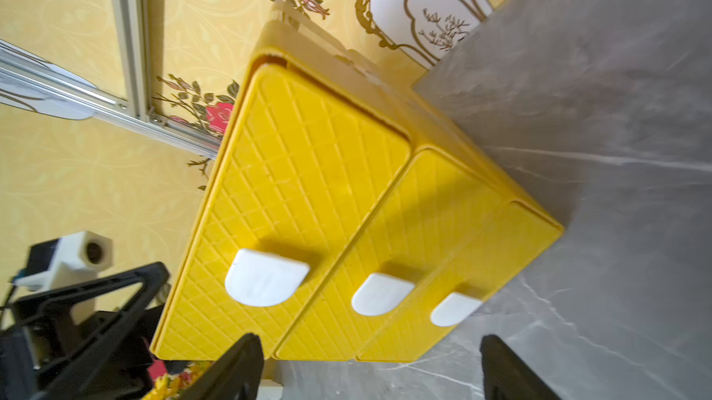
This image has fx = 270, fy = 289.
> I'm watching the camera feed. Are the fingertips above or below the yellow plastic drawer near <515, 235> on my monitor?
below
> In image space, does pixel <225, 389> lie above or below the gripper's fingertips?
below
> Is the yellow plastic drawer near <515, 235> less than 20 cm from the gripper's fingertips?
yes
